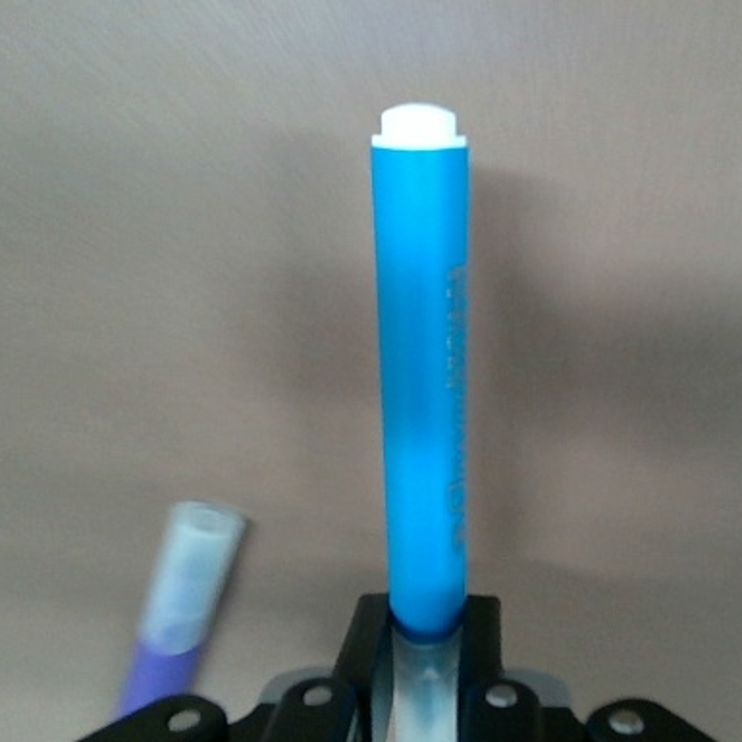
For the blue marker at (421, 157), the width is 1.5cm.
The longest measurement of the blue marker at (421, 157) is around 9.9cm.
